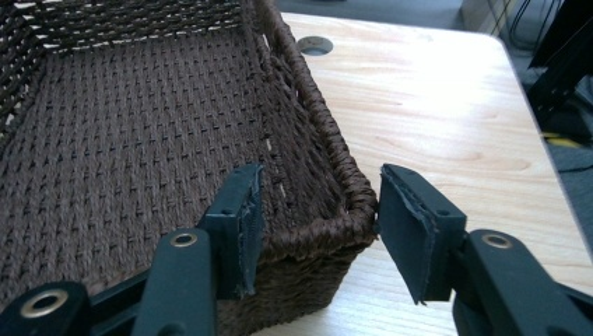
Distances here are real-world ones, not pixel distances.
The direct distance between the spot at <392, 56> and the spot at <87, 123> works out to thirty-five centimetres.
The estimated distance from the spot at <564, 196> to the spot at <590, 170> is one hundred seventeen centimetres.
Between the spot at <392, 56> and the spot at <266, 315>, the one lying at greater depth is the spot at <392, 56>.
